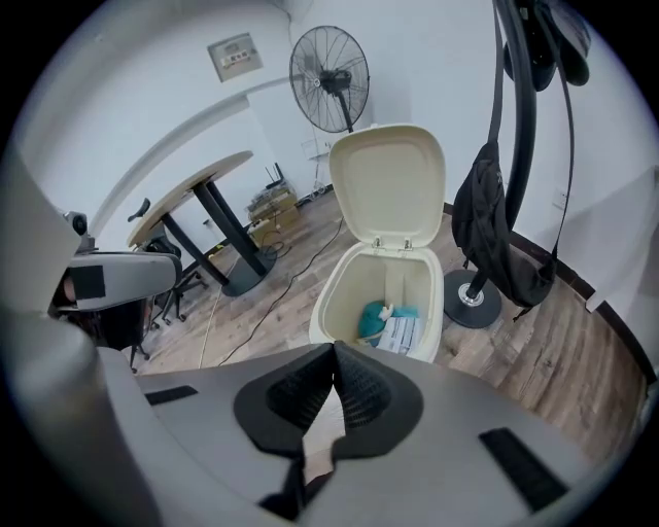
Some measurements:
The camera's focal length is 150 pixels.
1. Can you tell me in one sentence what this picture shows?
A fisheye view past a dark-tipped gripper shows an open cream bin with a few items inside, standing on a wood-look floor in a white-walled room.
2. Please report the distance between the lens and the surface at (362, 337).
around 48.1 centimeters
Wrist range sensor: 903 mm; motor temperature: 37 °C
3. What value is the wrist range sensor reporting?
903 mm
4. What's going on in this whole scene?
A gripper with black fingers is pointed toward an open, cream-coloured lidded bin holding a teal item and a white printed packet. To the right, a black bag hangs on a dark stand, and to the left there is a round-topped table with office chairs nearby. A black fan stands near the white wall at the back, and cables run across the wood-look floor.
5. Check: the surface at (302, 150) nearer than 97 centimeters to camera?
no
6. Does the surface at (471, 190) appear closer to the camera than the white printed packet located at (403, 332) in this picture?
yes
